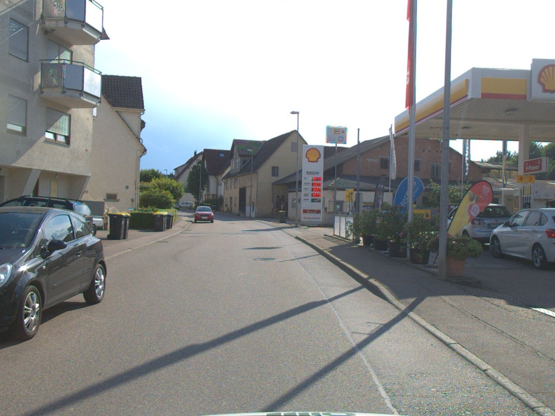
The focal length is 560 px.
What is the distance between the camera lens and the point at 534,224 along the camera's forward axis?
50.3ft

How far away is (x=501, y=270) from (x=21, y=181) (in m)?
18.6

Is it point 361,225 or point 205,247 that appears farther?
point 205,247

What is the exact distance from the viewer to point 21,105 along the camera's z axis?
22.0 metres

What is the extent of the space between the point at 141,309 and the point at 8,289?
2628 mm

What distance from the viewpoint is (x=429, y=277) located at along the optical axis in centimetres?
1125

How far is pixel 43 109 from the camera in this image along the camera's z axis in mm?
23362

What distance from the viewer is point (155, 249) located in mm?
20406

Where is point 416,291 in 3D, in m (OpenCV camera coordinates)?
(2.40, 1.38, 9.67)

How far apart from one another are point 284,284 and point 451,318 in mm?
4232

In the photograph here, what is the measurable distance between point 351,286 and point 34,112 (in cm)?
1707

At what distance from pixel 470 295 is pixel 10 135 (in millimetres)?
18395

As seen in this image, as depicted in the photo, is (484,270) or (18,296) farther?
(484,270)

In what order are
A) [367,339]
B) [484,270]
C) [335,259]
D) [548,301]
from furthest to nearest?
[335,259]
[484,270]
[548,301]
[367,339]

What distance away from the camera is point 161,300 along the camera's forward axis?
9287 millimetres

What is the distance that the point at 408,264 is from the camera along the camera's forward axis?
13.8m

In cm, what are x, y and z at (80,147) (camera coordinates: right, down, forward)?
(-925, -274, 2644)

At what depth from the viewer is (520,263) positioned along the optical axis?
15.8m

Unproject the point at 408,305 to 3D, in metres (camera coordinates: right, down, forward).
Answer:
(2.03, 1.45, 8.70)

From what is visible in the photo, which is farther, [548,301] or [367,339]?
[548,301]

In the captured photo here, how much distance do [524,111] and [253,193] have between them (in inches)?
2194

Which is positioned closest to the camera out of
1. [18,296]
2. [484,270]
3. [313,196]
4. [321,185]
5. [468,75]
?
[18,296]

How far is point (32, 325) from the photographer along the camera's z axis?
21.0 feet
